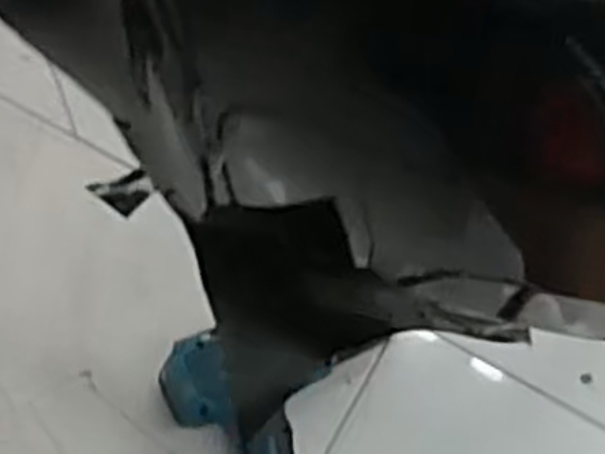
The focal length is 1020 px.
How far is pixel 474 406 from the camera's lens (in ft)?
3.005

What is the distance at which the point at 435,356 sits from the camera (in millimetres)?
921

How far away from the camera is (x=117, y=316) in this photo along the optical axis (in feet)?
2.941

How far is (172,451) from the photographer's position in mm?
858

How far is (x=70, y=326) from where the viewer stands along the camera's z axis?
88.7cm

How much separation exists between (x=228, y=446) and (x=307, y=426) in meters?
0.070

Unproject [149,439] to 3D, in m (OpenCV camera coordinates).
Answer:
(-0.131, 0.183, 0.860)

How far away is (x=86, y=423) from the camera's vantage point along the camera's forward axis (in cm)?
85.4

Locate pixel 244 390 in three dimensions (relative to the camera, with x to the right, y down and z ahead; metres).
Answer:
(-0.030, 0.083, 0.515)

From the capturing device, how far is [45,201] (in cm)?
93.3

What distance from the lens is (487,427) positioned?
2.990 feet

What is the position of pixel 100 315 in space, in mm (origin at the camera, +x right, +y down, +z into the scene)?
(-181, 79, 895)

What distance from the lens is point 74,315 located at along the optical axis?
2.926ft
